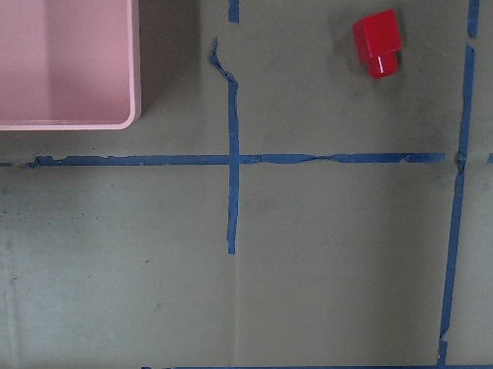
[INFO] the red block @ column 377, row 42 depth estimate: 0.427 m
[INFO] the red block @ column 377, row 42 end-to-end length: 0.057 m
